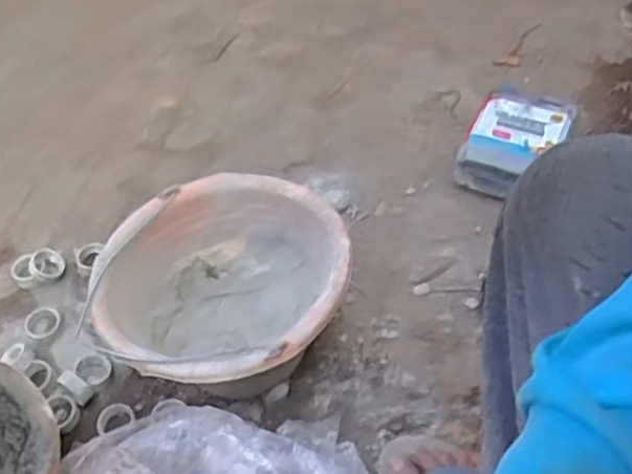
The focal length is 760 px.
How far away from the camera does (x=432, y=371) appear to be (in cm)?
87.2

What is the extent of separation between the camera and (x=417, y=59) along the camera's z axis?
3.878 feet

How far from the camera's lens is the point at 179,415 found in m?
0.77

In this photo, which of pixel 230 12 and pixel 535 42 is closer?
pixel 535 42

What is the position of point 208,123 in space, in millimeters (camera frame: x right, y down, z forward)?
(-160, -168, 1124)

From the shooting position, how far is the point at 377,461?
0.80 meters

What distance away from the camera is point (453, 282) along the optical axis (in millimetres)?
941

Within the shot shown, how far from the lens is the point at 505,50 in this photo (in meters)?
1.18

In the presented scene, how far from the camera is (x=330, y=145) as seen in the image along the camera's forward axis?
1.09m

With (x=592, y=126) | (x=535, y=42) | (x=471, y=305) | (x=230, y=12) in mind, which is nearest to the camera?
(x=471, y=305)

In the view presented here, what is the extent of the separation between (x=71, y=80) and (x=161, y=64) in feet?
0.47

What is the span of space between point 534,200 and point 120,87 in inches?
34.44

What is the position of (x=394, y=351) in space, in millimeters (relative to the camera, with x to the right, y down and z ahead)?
(92, 134, 886)

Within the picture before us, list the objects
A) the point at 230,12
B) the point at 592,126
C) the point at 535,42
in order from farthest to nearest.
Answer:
the point at 230,12, the point at 535,42, the point at 592,126

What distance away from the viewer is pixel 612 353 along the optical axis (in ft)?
1.19

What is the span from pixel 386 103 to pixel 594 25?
0.34 meters

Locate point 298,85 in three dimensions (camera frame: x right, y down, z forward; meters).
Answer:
(-0.028, -0.235, 1.180)

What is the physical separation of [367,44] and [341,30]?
64 millimetres

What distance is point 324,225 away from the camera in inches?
32.48

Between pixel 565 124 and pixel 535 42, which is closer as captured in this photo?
pixel 565 124

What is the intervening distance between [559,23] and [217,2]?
0.57 meters

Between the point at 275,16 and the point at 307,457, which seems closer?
the point at 307,457

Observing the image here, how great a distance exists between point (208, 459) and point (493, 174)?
0.51 m
